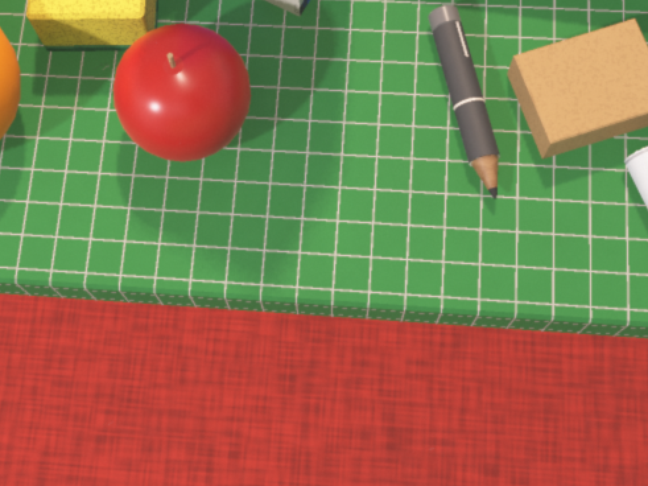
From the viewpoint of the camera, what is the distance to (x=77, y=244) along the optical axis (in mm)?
515

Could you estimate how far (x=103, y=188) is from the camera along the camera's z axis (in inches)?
20.58

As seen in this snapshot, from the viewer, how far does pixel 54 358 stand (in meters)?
1.18

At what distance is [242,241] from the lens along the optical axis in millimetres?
515

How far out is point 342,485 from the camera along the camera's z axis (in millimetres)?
1139

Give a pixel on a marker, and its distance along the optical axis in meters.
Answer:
(466,94), 0.518 meters

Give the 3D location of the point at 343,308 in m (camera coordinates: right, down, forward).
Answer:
(0.009, 0.031, 0.512)

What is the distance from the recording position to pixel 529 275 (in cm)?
50.9

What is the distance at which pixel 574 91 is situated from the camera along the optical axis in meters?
0.51

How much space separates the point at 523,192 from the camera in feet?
1.71

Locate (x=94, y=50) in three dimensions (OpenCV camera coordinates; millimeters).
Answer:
(-119, -99, 542)
